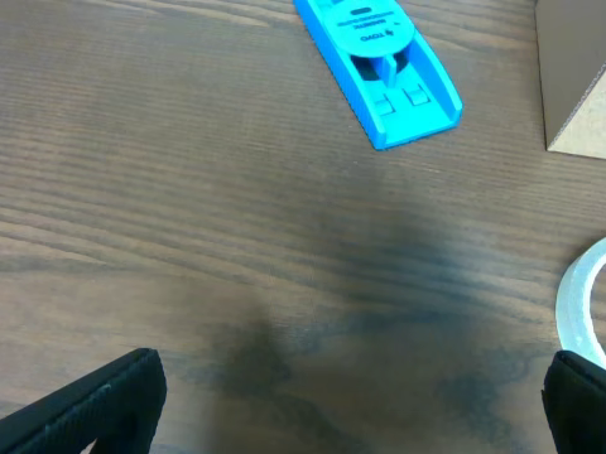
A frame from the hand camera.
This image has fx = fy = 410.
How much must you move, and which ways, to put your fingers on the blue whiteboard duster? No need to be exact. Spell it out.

right three centimetres, up four centimetres, forward seventeen centimetres

